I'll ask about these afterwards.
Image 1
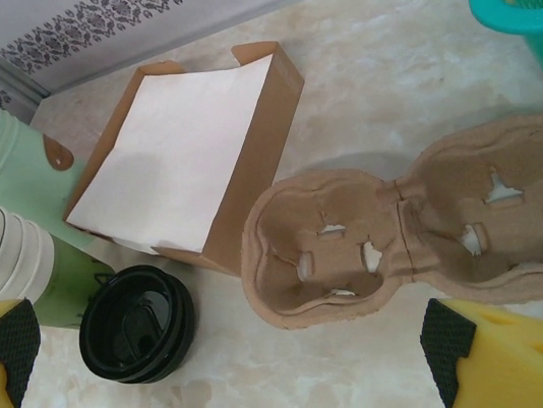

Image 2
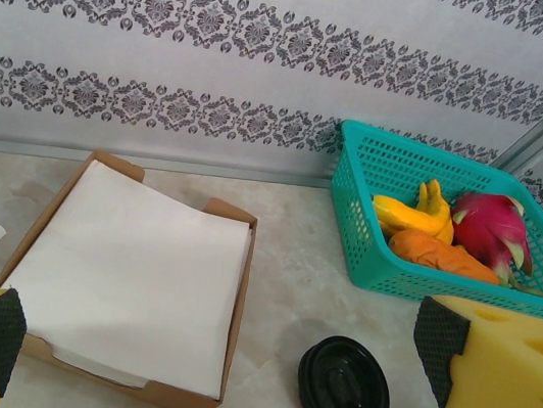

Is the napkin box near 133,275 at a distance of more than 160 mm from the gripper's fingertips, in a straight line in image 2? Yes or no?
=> yes
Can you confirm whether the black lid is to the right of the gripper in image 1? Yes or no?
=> no
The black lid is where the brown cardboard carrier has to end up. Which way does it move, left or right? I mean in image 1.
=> left
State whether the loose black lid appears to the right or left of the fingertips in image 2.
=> right
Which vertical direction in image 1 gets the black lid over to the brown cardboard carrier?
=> up
